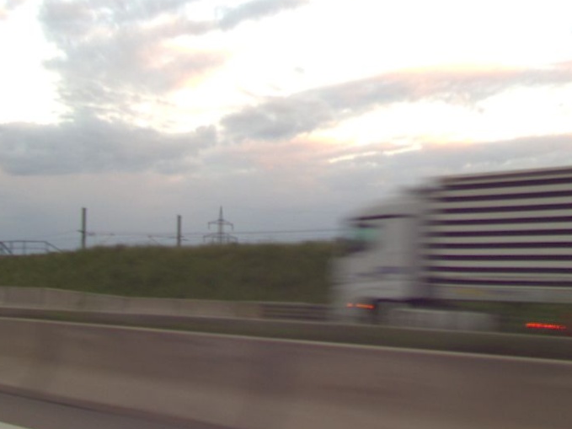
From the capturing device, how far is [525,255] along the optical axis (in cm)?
1853

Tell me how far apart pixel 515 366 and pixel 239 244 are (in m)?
42.3

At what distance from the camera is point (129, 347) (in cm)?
835

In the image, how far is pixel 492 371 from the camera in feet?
18.9

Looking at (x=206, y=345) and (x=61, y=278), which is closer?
(x=206, y=345)

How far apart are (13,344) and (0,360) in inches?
12.7

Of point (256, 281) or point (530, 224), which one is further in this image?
point (256, 281)

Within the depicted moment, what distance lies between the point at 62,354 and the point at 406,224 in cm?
1271

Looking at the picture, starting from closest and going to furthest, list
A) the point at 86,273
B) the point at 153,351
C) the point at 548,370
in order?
the point at 548,370 → the point at 153,351 → the point at 86,273

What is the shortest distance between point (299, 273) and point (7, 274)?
2534 cm

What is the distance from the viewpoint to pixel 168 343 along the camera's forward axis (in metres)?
7.99

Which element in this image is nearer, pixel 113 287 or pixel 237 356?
pixel 237 356

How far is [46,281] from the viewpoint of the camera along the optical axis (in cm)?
5038

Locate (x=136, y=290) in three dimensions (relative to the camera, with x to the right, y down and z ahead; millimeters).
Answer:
(-7778, 3844, 43712)

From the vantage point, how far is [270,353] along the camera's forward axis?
23.4 feet

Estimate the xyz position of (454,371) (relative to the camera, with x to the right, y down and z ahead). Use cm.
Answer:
(119, 108, 589)

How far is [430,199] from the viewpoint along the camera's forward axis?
805 inches

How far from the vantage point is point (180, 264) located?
144 feet

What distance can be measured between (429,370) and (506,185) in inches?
519

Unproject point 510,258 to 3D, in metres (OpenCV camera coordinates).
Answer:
(5.03, 0.96, 18.76)

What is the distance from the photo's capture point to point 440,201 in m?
20.3

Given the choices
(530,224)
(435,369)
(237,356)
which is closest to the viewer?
(435,369)

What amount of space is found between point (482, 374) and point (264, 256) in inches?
1383
